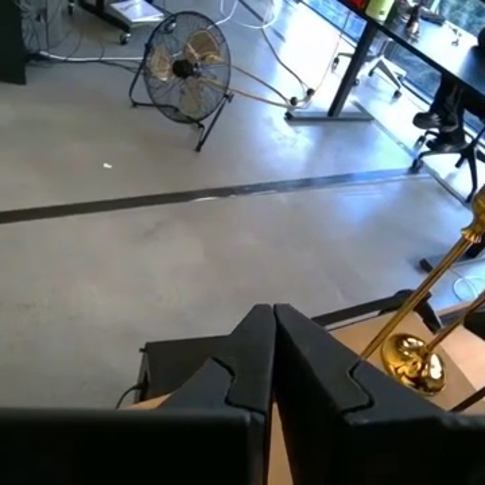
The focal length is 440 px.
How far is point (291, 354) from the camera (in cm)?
8.0
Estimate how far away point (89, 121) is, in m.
2.295
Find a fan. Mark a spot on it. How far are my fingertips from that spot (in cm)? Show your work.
Where the fingertips would meet: at (269, 323), depth ≈ 11.0 cm
Fan: at (185, 69), depth ≈ 226.7 cm
Forward = object depth - fingertip depth = 226.7 - 11.0 = 215.7 cm
Right of the fingertips ≈ -23.8 cm
Down from the fingertips ≈ -94.4 cm
Distance = √(forward² + right² + down²) = √(215.7² + (-23.8)² + (-94.4)²) = 236.7 cm
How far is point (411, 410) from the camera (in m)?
0.057
